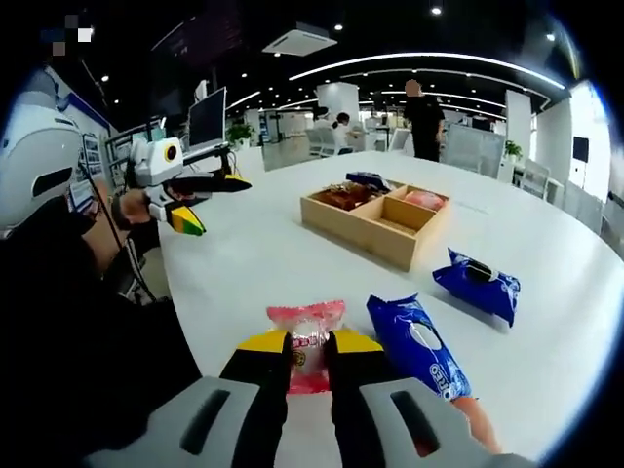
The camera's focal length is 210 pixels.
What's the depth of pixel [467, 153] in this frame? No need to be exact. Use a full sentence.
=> Looking through the camera, pixel [467, 153] is about 0.92 m away.
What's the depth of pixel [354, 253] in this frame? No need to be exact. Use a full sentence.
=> Looking through the camera, pixel [354, 253] is about 0.27 m away.
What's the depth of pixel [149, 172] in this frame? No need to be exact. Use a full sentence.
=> Looking through the camera, pixel [149, 172] is about 0.22 m away.
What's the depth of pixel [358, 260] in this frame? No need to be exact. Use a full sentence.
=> Looking through the camera, pixel [358, 260] is about 0.26 m away.
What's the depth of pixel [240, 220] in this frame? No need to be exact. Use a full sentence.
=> Looking through the camera, pixel [240, 220] is about 0.39 m away.
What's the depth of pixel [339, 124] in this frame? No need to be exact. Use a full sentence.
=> Looking through the camera, pixel [339, 124] is about 2.88 m away.
